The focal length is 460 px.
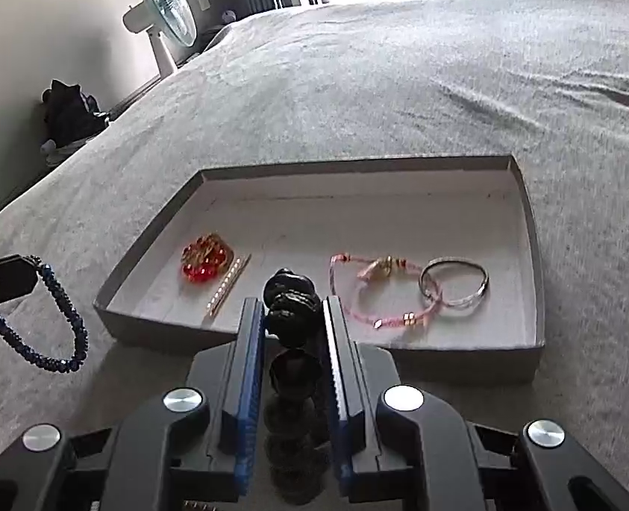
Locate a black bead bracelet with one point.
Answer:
(289,385)

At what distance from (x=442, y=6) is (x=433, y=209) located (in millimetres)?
673

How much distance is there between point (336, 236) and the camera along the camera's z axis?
0.372 m

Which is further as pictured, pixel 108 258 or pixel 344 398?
pixel 108 258

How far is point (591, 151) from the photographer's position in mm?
367

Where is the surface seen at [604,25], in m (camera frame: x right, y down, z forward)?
(0.506, -0.370, 0.596)

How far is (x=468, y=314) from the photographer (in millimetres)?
284

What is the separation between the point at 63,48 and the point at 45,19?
145 mm

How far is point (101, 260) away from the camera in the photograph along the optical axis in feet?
1.368

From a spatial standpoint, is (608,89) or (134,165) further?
(134,165)

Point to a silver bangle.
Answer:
[454,283]

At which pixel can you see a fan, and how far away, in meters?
(162, 7), 1.572 meters

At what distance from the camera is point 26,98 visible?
1.379m

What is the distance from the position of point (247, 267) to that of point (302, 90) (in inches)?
14.33

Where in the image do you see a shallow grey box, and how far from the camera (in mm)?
(532,236), 277 mm

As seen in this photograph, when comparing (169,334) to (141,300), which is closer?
(169,334)

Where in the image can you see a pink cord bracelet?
(371,291)

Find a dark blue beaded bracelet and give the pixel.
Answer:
[65,321]

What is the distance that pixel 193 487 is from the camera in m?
0.066

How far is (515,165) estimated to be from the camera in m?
0.332

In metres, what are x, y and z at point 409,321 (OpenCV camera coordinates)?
(0.061, 0.043, 0.289)

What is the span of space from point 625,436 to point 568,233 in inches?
6.51

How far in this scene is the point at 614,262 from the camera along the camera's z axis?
0.273 meters
